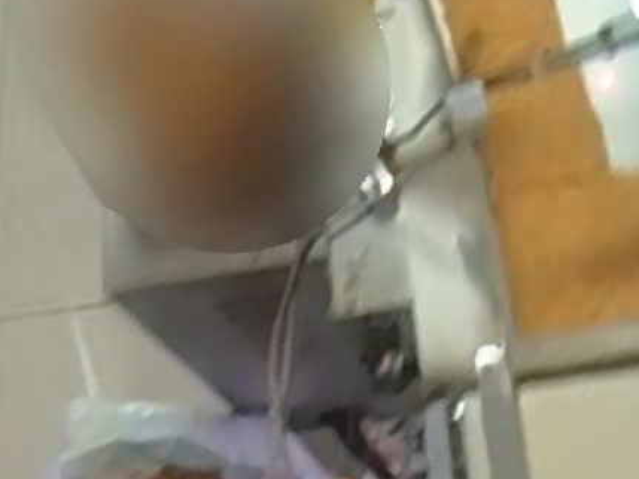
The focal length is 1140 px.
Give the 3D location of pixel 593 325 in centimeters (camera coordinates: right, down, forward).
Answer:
(15.1, 4.8, 62.1)

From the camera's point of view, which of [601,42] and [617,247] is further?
[617,247]

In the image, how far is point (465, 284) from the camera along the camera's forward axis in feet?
2.09

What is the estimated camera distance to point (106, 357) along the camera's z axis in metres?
1.47

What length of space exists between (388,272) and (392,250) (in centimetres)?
1.4

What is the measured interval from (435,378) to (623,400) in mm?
105

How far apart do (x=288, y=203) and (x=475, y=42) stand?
179 millimetres

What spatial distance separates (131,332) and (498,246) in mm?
895

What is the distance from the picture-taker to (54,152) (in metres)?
1.45

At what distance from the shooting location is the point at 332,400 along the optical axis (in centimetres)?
110.0

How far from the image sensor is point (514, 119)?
26.20 inches

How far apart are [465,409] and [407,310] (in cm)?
7.0

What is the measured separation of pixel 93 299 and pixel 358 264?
0.87 m

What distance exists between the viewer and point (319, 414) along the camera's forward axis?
1.11 metres

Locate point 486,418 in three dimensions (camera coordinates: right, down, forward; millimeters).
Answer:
(89, 95, 609)

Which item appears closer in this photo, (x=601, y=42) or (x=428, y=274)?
(x=601, y=42)

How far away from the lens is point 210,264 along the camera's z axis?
0.80 meters

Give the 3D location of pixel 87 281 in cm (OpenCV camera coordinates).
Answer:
(-28.2, 5.0, 145.7)

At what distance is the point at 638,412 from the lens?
596 millimetres

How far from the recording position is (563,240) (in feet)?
2.09
